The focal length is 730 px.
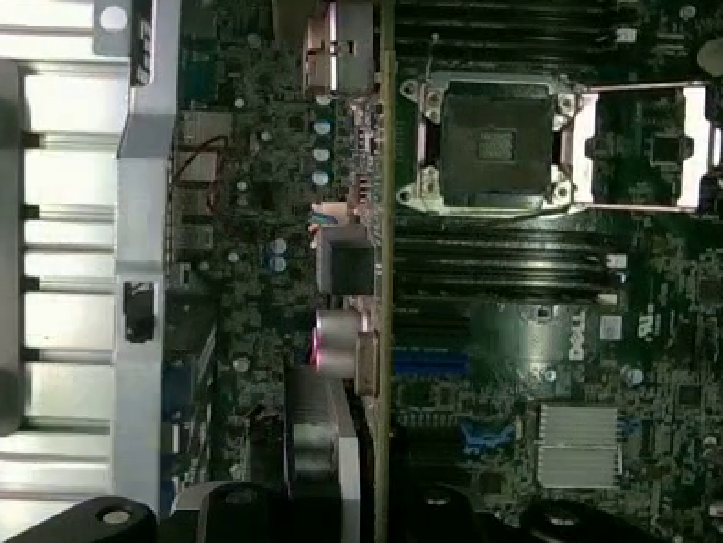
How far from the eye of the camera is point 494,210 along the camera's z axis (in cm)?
38.8

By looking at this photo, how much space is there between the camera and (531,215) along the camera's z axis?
0.390 m

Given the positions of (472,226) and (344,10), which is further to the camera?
(472,226)

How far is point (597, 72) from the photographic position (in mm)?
384

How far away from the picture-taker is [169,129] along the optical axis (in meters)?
0.231

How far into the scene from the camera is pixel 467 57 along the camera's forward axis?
0.377 meters

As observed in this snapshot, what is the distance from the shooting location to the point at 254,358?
15.20 inches

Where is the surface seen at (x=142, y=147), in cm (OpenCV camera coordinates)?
(-7.0, -4.0, 22.5)

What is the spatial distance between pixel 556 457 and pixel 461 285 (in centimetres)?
10.7

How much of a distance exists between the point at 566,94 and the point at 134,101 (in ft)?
0.776

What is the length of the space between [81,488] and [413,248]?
0.753 feet

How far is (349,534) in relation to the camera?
0.114 meters

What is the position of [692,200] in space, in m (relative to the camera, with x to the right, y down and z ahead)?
(0.154, -0.034, 0.351)

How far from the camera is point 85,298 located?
0.391 m

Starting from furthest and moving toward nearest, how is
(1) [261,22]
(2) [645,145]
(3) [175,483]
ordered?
(2) [645,145] > (1) [261,22] > (3) [175,483]

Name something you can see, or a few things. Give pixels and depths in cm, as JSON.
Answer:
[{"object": "cpu socket", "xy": [494, 142], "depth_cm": 38.3}, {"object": "gpu", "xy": [378, 327], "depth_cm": 12.5}]

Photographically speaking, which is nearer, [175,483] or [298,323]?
[175,483]

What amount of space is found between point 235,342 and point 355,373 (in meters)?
0.259
